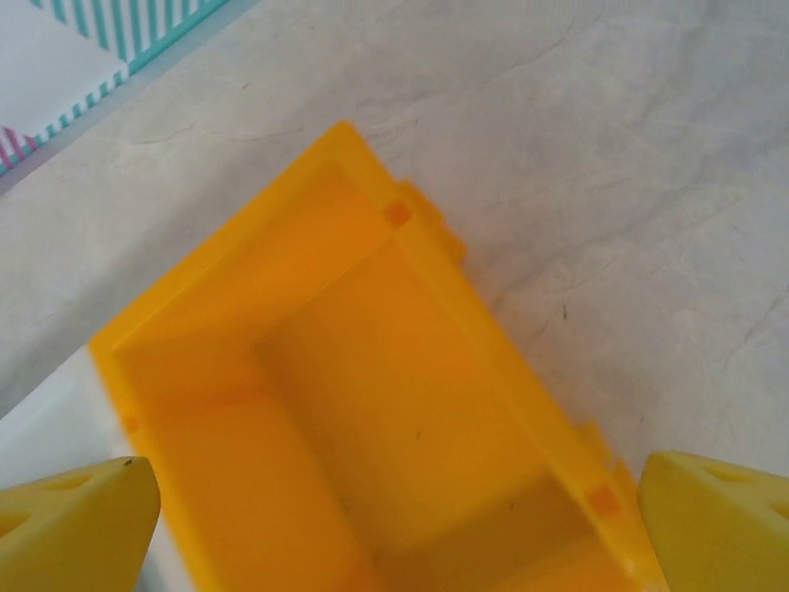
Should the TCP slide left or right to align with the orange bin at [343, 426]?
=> left
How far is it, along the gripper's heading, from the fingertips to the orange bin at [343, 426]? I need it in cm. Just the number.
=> 10.1
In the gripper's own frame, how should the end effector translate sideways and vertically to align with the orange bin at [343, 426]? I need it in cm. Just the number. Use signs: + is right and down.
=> -2.2, 7.5
